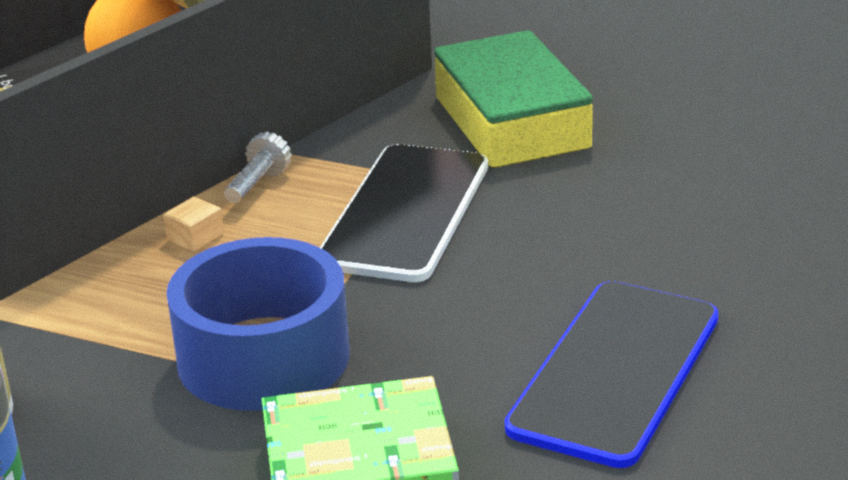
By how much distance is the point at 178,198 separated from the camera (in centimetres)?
104.3

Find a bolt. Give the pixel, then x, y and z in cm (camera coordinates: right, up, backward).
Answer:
(261, 163), at (-10.3, 4.9, -104.8)

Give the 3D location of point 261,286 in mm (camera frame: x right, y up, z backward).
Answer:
(-91, -26, -923)

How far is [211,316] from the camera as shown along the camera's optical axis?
917 millimetres

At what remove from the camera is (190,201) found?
1009 millimetres

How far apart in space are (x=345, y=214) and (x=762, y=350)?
0.889 feet

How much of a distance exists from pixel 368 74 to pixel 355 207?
157 mm

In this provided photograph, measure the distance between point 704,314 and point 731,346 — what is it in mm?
24

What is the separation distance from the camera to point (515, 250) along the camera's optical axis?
0.985 meters

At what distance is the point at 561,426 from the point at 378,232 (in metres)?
0.213

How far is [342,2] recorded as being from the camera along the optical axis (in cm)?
109.8

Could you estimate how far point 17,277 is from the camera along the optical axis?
3.163 ft

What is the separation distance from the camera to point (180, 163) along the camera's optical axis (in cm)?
103.4

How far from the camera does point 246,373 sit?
0.850 meters

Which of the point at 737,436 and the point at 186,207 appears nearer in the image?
the point at 737,436

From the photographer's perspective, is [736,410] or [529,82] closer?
[736,410]

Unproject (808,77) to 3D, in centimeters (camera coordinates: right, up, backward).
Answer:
(27.0, 11.4, -115.9)

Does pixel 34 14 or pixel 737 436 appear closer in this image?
pixel 737 436
